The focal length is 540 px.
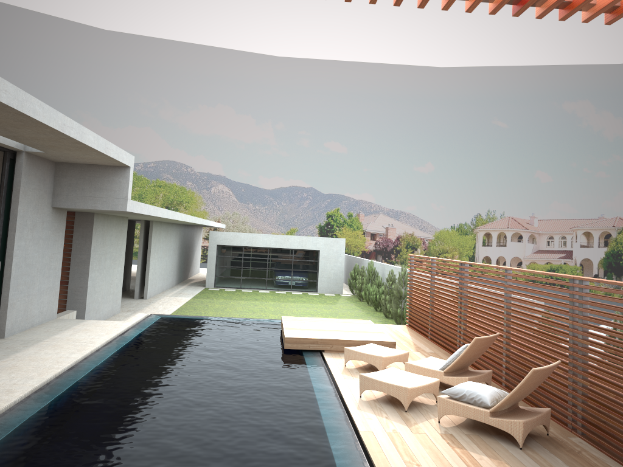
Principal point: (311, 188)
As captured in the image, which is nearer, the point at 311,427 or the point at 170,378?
the point at 311,427

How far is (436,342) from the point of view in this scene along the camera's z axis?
1099 centimetres

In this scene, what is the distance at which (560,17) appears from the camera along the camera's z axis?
8.14 feet

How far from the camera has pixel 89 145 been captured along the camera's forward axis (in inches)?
335

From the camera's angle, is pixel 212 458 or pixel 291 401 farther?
pixel 291 401

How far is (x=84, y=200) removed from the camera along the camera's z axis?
1096 cm

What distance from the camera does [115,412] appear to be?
5.88 meters

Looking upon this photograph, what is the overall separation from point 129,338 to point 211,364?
244 cm

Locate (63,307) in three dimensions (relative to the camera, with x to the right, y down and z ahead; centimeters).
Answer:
(-627, 301, 1360)

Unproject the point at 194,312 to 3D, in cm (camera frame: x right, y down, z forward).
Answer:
(-384, 409, 1774)

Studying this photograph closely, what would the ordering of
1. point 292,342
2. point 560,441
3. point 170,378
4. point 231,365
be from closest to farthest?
point 560,441
point 170,378
point 231,365
point 292,342

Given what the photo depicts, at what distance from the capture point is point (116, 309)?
16.2 meters

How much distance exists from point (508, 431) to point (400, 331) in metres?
6.86

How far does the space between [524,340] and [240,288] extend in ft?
67.6

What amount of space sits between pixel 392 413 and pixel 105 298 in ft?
35.9

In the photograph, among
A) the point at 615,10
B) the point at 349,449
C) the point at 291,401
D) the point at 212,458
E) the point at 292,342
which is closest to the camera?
the point at 615,10

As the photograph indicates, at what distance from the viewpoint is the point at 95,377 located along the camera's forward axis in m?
7.21

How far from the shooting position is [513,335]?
762 cm

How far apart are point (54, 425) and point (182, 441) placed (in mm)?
1351

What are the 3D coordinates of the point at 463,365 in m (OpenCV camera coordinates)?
(2.14, 2.49, 7.54)

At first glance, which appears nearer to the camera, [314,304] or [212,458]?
[212,458]

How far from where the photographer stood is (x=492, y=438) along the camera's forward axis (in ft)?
18.8

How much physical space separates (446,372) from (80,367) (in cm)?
516
